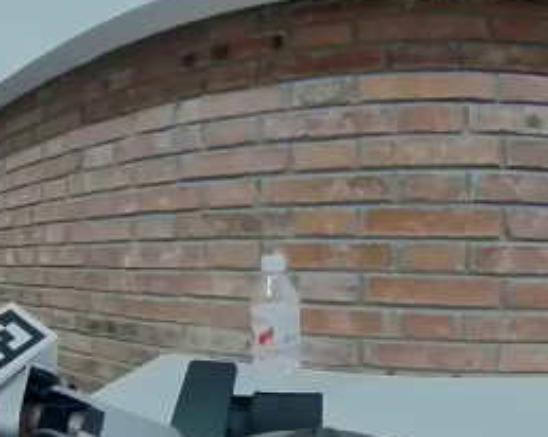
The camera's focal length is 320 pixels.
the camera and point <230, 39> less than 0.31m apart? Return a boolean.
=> false
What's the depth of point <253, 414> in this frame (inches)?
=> Depth: 10.5in.
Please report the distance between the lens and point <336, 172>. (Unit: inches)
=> About 21.9in.
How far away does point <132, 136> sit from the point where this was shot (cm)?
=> The depth is 71.9cm.
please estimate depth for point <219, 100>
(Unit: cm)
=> It's about 64.1cm away.
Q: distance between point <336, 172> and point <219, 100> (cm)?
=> Roughly 28.0cm.
